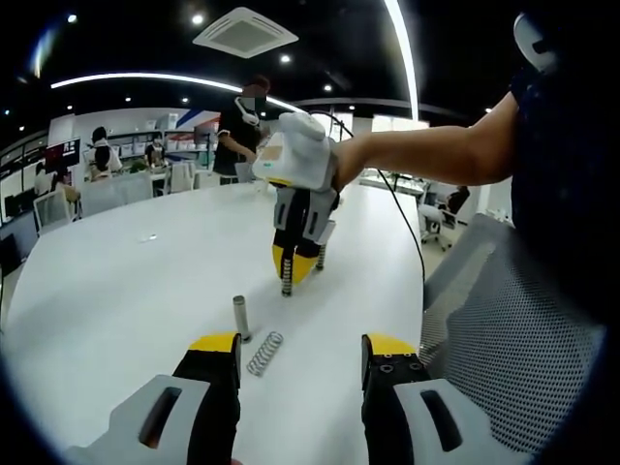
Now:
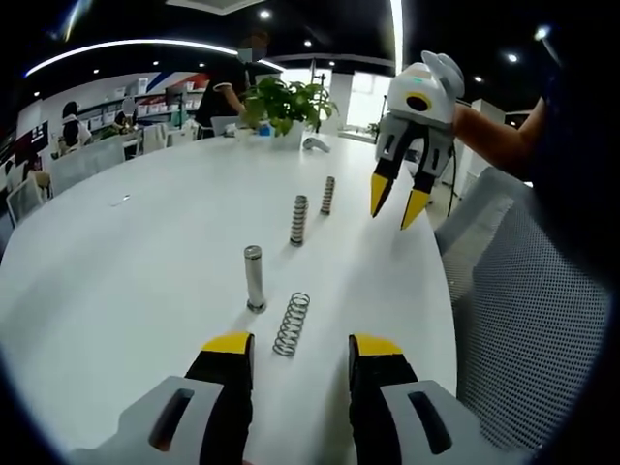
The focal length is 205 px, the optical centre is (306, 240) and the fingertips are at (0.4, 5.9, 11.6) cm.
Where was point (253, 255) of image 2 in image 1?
[239, 302]
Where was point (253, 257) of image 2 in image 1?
[239, 303]
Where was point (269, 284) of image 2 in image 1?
[255, 324]
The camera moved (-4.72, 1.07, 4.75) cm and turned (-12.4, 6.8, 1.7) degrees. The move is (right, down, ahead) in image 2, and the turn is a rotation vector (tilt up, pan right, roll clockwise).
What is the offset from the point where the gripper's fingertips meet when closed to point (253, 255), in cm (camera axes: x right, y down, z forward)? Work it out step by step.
In image 1: (239, 302)
Lens distortion: too large to triangulate
Estimated depth ≈ 12.5 cm
Right of the camera = (x - centre x) · depth / focal length = (253 - 306) · 12.5 / 205 = -3.2 cm
Down from the camera = (y - centre y) · depth / focal length = (255 - 240) · 12.5 / 205 = 0.9 cm
Offset = (right, down, depth) - fingertips = (-3.2, 0.9, 12.5) - (0.4, 5.9, 11.6) = (-3.6, -5.0, 0.9) cm
Between the fingers? no
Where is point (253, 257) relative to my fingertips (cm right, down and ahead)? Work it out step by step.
In image 1: (239, 303)
Lens distortion: too large to triangulate
Estimated depth ≈ 12.5 cm
Right of the camera = (x - centre x) · depth / focal length = (253 - 306) · 12.5 / 205 = -3.2 cm
Down from the camera = (y - centre y) · depth / focal length = (257 - 240) · 12.5 / 205 = 1.0 cm
Offset = (right, down, depth) - fingertips = (-3.2, 1.0, 12.5) - (0.4, 5.9, 11.6) = (-3.6, -4.9, 0.9) cm
Between the fingers? no
